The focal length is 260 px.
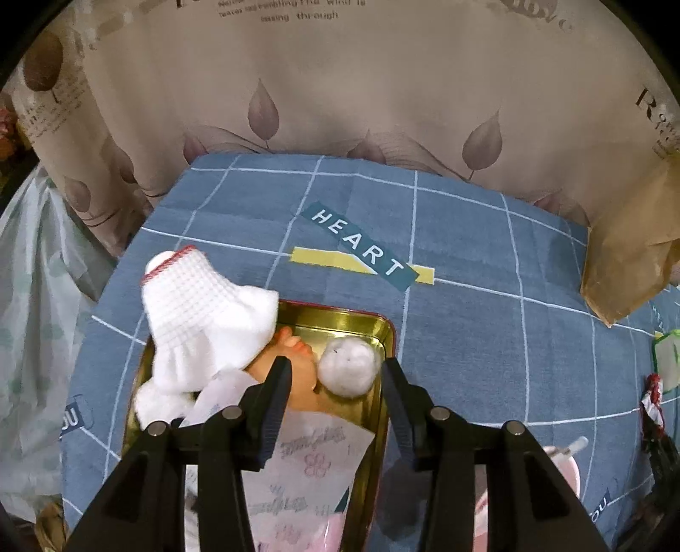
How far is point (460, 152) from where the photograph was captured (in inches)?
10.45

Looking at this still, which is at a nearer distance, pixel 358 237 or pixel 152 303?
pixel 152 303

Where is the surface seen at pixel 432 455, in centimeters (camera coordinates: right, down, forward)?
(2.8, 4.7, 6.2)

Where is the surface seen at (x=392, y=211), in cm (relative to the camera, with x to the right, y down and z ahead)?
(6.2, -8.9, 26.9)

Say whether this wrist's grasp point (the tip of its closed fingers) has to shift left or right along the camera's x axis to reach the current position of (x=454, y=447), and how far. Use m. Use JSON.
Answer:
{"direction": "right", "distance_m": 0.034}

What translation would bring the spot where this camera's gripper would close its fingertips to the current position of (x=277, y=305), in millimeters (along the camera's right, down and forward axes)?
(-36, -27, 30)

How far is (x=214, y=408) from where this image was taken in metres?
0.12

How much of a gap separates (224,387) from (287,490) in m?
0.07

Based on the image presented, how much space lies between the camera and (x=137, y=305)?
0.22 metres

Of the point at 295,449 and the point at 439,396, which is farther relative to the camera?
the point at 439,396

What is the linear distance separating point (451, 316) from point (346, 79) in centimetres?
26.7

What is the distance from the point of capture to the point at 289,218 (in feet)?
0.88

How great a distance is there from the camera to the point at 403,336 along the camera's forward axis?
207mm

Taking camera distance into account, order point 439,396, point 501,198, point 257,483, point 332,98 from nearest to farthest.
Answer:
1. point 257,483
2. point 439,396
3. point 332,98
4. point 501,198

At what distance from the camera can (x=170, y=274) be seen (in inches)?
5.37

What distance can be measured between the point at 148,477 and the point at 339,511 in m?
0.11

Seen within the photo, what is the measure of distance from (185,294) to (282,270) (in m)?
0.11

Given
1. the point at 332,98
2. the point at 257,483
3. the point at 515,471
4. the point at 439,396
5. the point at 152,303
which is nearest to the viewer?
the point at 515,471

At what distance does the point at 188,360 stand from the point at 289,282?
0.12 meters

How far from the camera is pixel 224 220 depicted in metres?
0.27

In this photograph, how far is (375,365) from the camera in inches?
6.51

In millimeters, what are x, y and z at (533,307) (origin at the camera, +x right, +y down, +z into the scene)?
(205, 15, 213)

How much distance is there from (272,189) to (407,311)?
0.21m

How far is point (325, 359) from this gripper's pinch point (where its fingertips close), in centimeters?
3.6

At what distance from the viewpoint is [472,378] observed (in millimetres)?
186

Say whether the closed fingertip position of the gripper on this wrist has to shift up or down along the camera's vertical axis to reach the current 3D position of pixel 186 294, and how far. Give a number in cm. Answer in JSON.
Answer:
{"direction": "up", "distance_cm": 3.4}

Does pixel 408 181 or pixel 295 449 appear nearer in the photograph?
pixel 295 449
